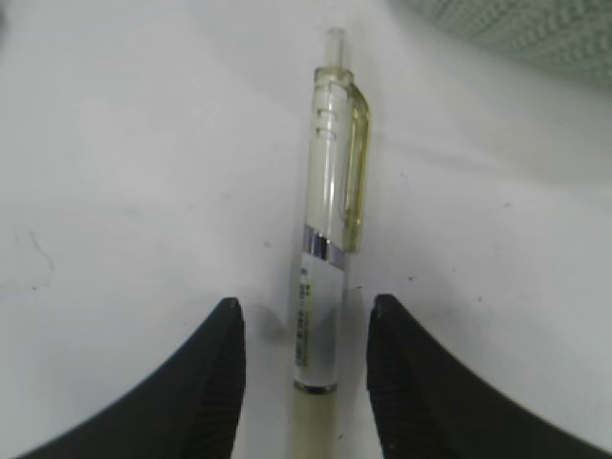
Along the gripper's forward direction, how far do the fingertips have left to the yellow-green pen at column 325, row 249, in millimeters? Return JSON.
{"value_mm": 7}
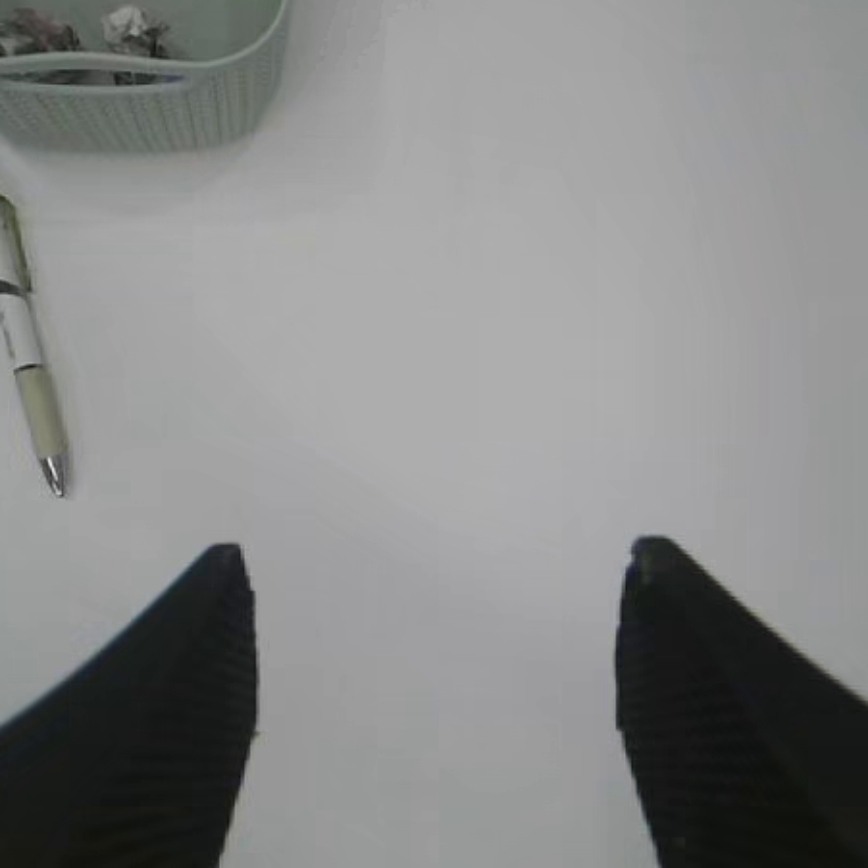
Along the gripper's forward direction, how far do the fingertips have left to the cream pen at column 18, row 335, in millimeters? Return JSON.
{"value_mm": 272}
